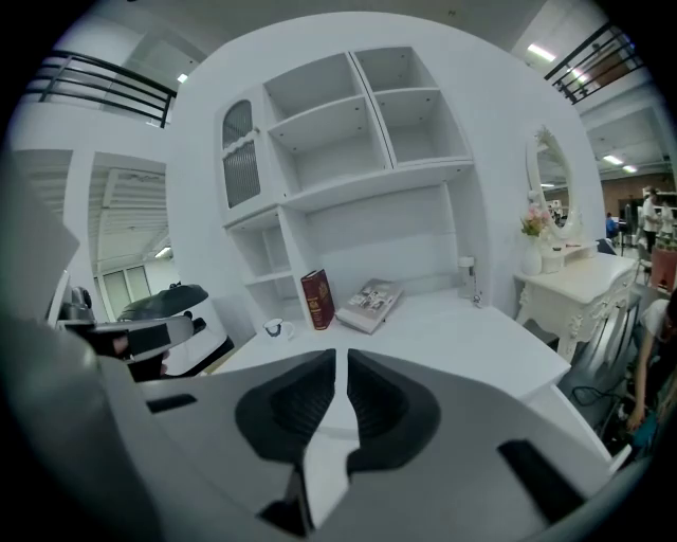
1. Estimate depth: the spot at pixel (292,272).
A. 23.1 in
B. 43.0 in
A.
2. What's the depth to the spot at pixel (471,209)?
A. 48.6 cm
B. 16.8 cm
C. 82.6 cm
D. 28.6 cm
A.
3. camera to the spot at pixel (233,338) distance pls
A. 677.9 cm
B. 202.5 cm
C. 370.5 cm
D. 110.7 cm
D.
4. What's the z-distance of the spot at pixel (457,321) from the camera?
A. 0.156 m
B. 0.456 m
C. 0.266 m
B.
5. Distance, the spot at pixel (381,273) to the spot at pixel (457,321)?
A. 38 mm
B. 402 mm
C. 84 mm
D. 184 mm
B.
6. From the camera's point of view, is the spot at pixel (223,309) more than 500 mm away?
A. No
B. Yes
B.
